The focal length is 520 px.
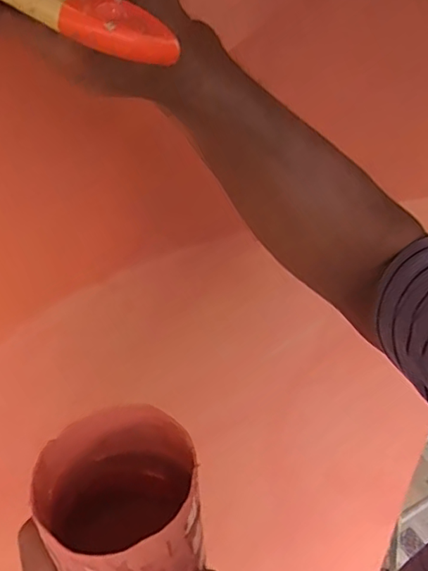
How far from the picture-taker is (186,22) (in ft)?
0.862

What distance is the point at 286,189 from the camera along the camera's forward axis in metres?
0.339

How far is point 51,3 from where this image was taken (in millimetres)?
200

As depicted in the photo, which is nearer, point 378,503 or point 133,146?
point 133,146

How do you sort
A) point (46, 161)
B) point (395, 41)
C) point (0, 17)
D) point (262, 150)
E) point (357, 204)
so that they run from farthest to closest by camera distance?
point (395, 41) > point (46, 161) > point (357, 204) > point (262, 150) > point (0, 17)

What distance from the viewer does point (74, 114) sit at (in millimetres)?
390

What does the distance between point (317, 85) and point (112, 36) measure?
1.801 ft

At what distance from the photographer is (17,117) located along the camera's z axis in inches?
15.12

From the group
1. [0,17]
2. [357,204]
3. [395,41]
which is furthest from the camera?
[395,41]

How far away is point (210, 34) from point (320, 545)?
1.079 meters

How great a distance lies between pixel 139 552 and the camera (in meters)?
0.251

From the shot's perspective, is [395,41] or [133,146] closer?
[133,146]

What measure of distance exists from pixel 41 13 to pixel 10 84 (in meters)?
0.189

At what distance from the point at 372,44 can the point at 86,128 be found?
33.5cm

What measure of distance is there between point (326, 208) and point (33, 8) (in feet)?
0.716

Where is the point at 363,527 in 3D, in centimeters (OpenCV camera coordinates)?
(29.2, 47.5, 108.3)

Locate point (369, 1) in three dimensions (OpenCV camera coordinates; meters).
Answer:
(0.153, -0.282, 0.516)

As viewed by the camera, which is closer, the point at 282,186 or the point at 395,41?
the point at 282,186

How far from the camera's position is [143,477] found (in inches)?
13.68

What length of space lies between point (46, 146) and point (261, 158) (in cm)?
18.5

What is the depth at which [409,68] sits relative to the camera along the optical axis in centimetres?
52.6

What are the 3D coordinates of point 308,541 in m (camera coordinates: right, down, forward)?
(0.187, 0.511, 1.095)

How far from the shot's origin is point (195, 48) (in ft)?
0.883
